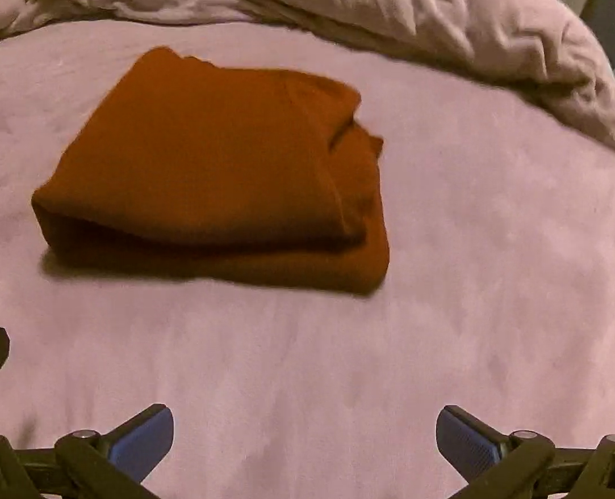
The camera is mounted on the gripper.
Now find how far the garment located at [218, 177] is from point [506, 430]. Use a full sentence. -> Point [506, 430] and the garment located at [218, 177] are 221mm apart.
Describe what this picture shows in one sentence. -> A folded rust-orange piece of fabric lies on a pale pinkish bed-like surface, with the gripper's two fingertips showing at the bottom.
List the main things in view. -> Folded cloth, bedding, gripper fingers
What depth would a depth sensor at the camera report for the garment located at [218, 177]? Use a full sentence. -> From the lens, the garment located at [218, 177] is about 249mm away.
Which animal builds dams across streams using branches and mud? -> The beaver
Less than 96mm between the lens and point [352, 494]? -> No
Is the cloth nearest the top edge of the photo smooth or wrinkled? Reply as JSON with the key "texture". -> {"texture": "wrinkled"}
